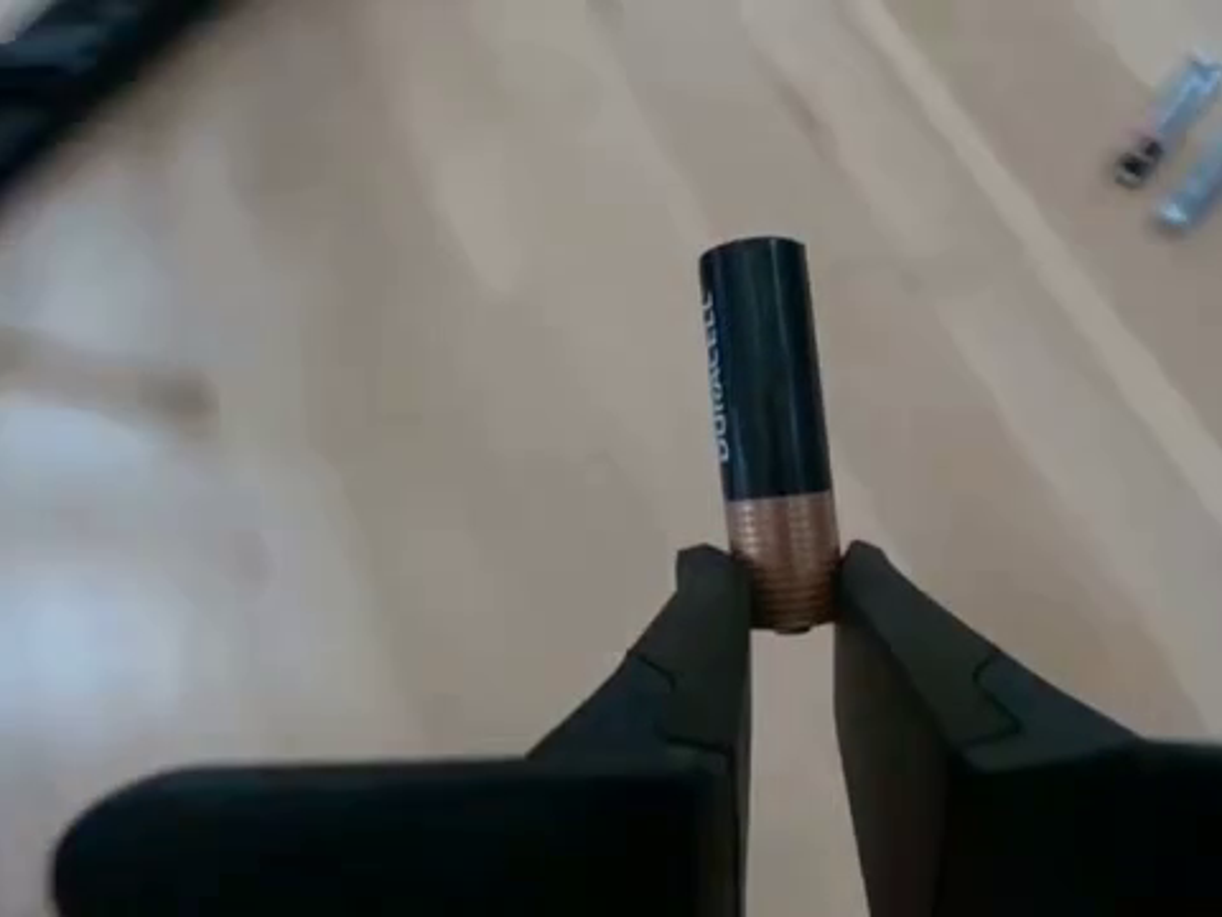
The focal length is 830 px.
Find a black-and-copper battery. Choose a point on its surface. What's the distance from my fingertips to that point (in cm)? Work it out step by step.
Where the fingertips would meet: at (784, 598), depth ≈ 10.9 cm
Black-and-copper battery: at (754, 271), depth ≈ 10.3 cm
Forward = object depth - fingertip depth = 10.3 - 10.9 = -0.6 cm
Right of the fingertips ≈ -0.4 cm
Down from the fingertips ≈ -4.2 cm
Straight-line distance = √(forward² + right² + down²) = √((-0.6)² + (-0.4)² + (-4.2)²) = 4.3 cm
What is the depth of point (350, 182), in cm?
37.2
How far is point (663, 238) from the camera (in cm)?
30.9
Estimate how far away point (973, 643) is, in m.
0.079
